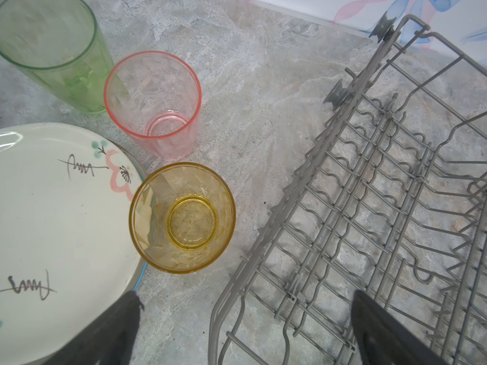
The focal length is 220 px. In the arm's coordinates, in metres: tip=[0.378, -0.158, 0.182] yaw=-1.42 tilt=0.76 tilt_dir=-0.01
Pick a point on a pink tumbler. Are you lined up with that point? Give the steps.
Pink tumbler: at (165, 105)
Spot straight below the gripper: (220, 267)
Gap right in the picture ≈ -0.078 m
Gap up in the picture ≈ 0.191 m
Picture right, in the arm's axes = (cos(yaw), sin(yaw)) = (cos(-1.42), sin(-1.42)) = (0.150, -0.989)
Picture up, in the arm's axes = (-sin(yaw), cos(yaw)) = (0.989, 0.150)
Move = gap right × picture right + gap up × picture up = -0.078 × (0.150, -0.989) + 0.191 × (0.989, 0.150) = (0.177, 0.106) m
Goal = tip + move = (0.378, -0.158) + (0.177, 0.106) = (0.555, -0.052) m
Distance to move = √(0.177² + 0.106²) = 0.206 m
Lined up (within 0.02 m)? 0.206 ≥ 0.02, so no
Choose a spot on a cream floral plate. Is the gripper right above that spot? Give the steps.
Cream floral plate: at (40, 258)
Spot straight below the gripper: (220, 267)
Gap right in the picture ≈ -0.169 m
Gap up in the picture ≈ 0.014 m
Picture right, in the arm's axes = (cos(yaw), sin(yaw)) = (cos(-1.42), sin(-1.42)) = (0.150, -0.989)
Picture up, in the arm's axes = (-sin(yaw), cos(yaw)) = (0.989, 0.150)
Move = gap right × picture right + gap up × picture up = -0.169 × (0.150, -0.989) + 0.014 × (0.989, 0.150) = (-0.012, 0.169) m
Goal = tip + move = (0.378, -0.158) + (-0.012, 0.169) = (0.366, 0.011) m
Distance to move = √((-0.012)² + 0.169²) = 0.169 m
Lined up (within 0.02 m)? 0.169 ≥ 0.02, so no
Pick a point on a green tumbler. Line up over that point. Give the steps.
Green tumbler: at (59, 24)
Spot straight below the gripper: (220, 267)
Gap right in the picture ≈ -0.165 m
Gap up in the picture ≈ 0.217 m
Picture right, in the arm's axes = (cos(yaw), sin(yaw)) = (cos(-1.42), sin(-1.42)) = (0.150, -0.989)
Picture up, in the arm's axes = (-sin(yaw), cos(yaw)) = (0.989, 0.150)
Move = gap right × picture right + gap up × picture up = -0.165 × (0.150, -0.989) + 0.217 × (0.989, 0.150) = (0.190, 0.196) m
Goal = tip + move = (0.378, -0.158) + (0.190, 0.196) = (0.568, 0.038) m
Distance to move = √(0.190² + 0.196²) = 0.273 m
Already lined up (within 0.02 m)? 0.273 ≥ 0.02, so no
